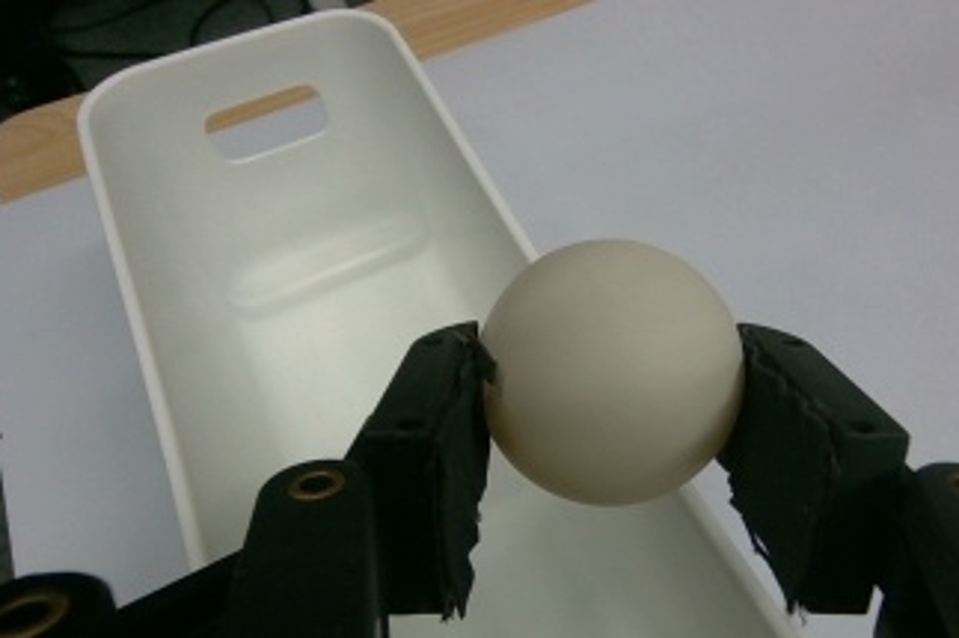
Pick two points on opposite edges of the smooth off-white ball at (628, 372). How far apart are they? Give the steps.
Physical size ≈ 3.5 cm
Edges: (497, 372), (740, 372)
Size in the image = 740 − 497 = 243 px
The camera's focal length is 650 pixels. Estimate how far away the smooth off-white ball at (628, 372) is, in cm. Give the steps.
Depth = focal length × physical size ÷ size in the image = 650 × 3.5 ÷ 243 = 9.4 cm
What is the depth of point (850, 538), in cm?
7.6
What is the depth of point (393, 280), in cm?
27.2
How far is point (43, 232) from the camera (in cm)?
29.0
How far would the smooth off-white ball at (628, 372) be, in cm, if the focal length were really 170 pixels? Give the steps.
Depth = focal length × physical size ÷ size in the image = 170 × 3.5 ÷ 243 = 2.4 cm
